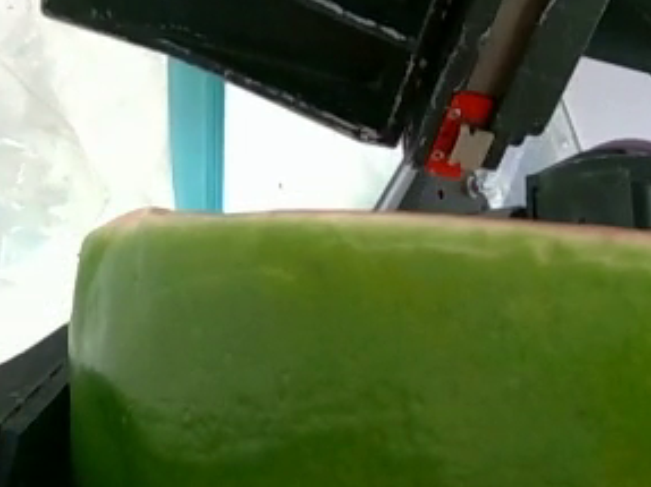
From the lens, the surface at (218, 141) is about 20 cm away.
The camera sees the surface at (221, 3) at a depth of 18 cm.
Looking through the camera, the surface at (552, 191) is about 39 cm away.
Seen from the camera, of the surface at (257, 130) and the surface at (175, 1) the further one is the surface at (257, 130).
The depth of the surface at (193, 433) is 7 cm.
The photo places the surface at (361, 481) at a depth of 6 cm.
